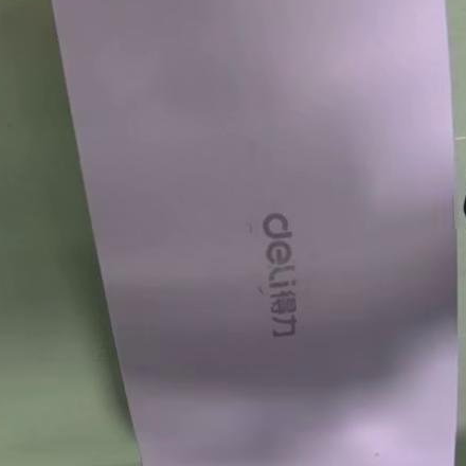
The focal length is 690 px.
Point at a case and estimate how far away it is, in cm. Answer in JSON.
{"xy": [255, 183], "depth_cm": 11.1}
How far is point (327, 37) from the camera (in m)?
0.106
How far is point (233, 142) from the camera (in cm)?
10.9
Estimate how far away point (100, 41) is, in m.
0.108
